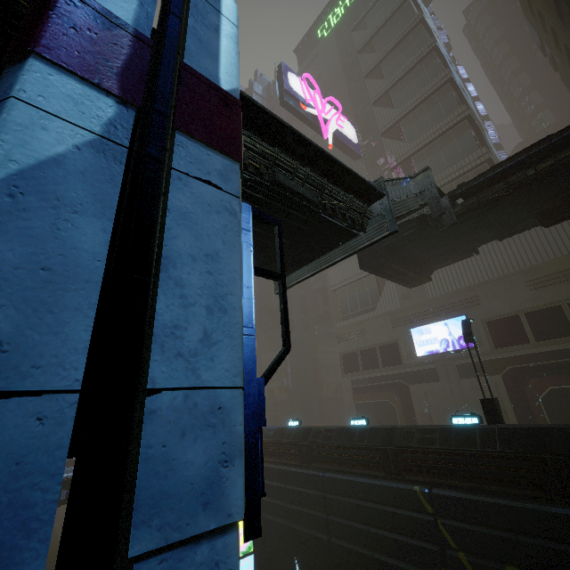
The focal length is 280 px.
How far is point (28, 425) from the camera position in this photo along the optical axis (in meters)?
1.53

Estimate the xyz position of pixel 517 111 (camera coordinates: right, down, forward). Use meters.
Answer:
(53.37, -39.85, 65.56)

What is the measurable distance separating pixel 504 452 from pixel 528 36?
9550cm

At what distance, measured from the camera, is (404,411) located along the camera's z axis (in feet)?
91.4

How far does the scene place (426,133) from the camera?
32.3m

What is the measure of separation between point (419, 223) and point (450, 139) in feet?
75.4

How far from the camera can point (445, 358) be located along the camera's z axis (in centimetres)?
2586

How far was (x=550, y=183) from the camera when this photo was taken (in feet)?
38.8

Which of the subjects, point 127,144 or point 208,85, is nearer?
point 127,144

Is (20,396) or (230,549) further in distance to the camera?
(230,549)

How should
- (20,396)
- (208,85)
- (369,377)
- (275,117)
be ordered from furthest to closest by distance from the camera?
(369,377), (275,117), (208,85), (20,396)

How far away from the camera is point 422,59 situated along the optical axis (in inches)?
1380

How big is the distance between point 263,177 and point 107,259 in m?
4.41

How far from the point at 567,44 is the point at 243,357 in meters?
40.6

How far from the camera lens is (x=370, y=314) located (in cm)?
3316

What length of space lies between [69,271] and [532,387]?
28.5 meters

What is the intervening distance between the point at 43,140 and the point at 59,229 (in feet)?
2.37

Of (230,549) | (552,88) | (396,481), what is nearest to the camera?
(230,549)

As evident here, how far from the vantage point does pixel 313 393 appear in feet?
129

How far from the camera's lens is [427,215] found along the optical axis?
1443cm

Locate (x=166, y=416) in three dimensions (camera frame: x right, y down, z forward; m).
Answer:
(-0.82, 0.91, 1.97)

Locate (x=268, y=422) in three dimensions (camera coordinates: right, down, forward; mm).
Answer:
(-2471, 20640, 42750)

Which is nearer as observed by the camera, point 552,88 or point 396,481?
point 396,481
